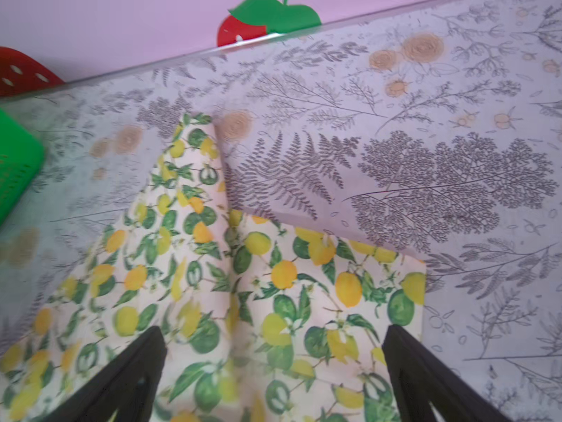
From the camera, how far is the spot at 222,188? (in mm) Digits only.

228

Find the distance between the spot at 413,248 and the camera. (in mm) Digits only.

197

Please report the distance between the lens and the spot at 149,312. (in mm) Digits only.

212

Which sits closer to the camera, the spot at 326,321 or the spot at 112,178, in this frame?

spot at 326,321

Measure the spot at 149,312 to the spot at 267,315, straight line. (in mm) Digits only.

108

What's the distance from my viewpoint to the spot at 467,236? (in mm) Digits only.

192

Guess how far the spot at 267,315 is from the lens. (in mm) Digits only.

202

